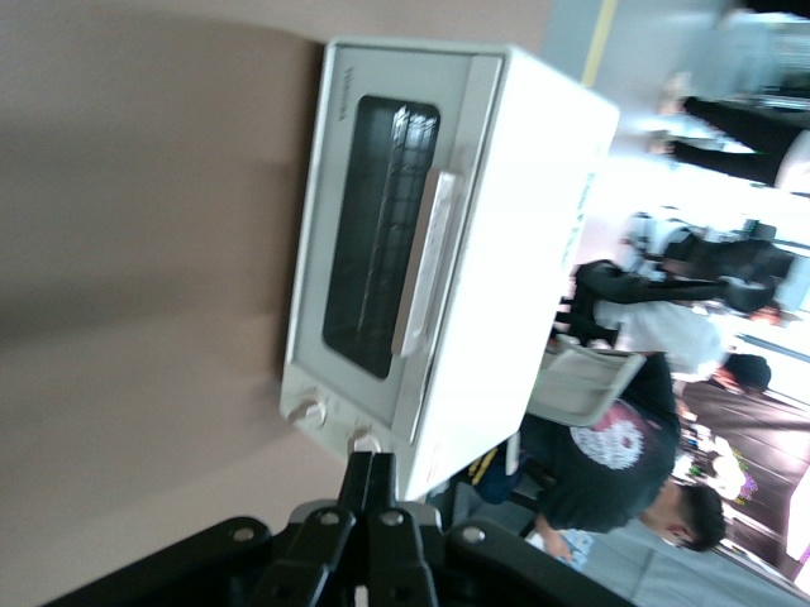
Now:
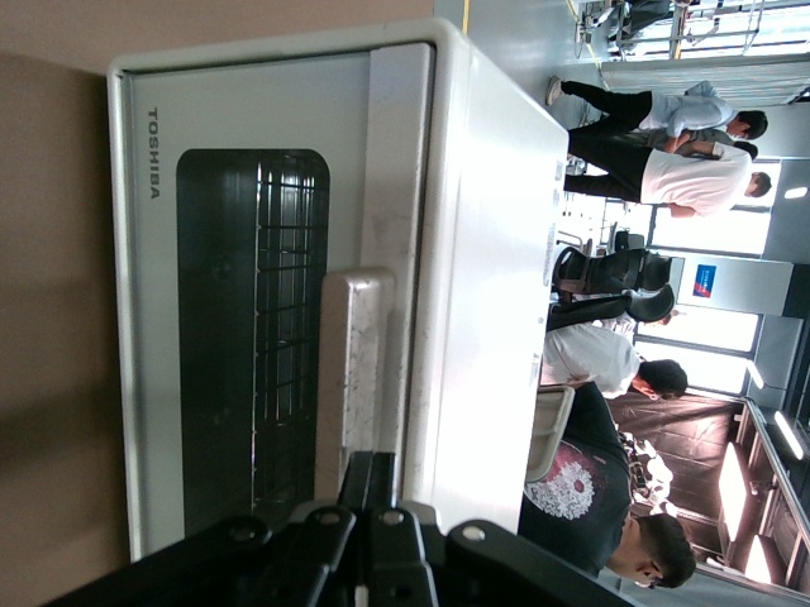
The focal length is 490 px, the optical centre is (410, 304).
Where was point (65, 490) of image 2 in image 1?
[261, 286]
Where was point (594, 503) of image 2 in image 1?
[639, 461]
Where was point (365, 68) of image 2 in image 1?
[468, 65]
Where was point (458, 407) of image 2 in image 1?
[490, 262]
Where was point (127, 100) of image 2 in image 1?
[334, 61]
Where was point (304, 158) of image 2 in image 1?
[428, 110]
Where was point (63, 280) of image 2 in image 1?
[281, 162]
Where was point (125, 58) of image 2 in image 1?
[339, 37]
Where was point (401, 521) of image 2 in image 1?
on the gripper
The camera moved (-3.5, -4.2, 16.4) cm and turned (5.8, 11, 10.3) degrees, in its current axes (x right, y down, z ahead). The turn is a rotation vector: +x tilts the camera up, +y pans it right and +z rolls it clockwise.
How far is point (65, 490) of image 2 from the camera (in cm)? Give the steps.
In image 1: (261, 286)
Lens distortion: small
Without the rotation = (261, 286) rotated by (-5.8, -11, -10.3) degrees = (154, 374)
Shift in y = 374 - 490 = -116 px
Pixels from centre = 374 - 304 = 70 px
Depth = (focal length * move down - pixels from centre * move ahead) / shift = (490 * (-4.2) - 70 * 16.4) / (-116) = (-2058 - 1148) / (-116) = -3206 / (-116) = 27.6 cm
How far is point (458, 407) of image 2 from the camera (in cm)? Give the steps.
In image 1: (490, 262)
Lens distortion: small
Without the rotation = (490, 262) rotated by (-5.8, -11, -10.3) degrees = (391, 307)
Shift in y = 307 - 407 = -100 px
Pixels from centre = 307 - 304 = 3 px
Depth = (focal length * move down - pixels from centre * move ahead) / shift = (490 * (-4.2) - 3 * 16.4) / (-100) = (-2058 - 49.2) / (-100) = -2107.2 / (-100) = 21.1 cm
